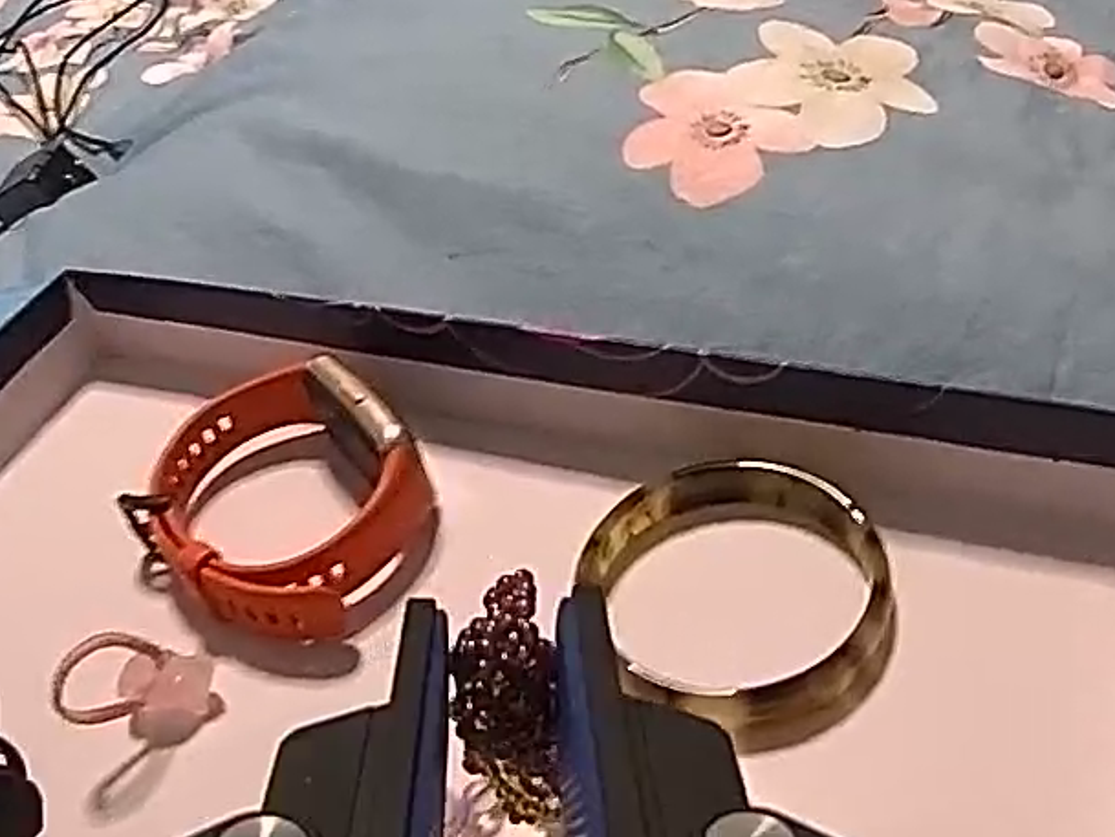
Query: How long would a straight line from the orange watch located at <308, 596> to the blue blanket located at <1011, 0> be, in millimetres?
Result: Around 577 millimetres, point to point.
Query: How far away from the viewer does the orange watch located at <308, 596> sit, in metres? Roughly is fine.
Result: Maybe 0.22 metres.
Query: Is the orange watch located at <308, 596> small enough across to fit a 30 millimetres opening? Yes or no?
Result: no
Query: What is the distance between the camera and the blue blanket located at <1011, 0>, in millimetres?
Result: It's 599 millimetres away.
